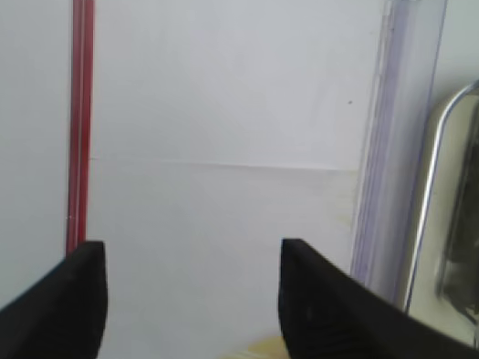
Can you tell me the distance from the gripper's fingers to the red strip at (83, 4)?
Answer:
6.5 in.
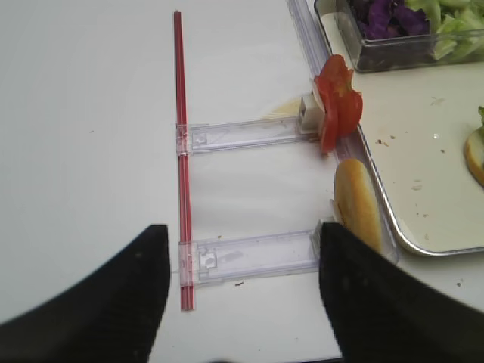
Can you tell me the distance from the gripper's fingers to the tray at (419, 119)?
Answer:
13.9 in.
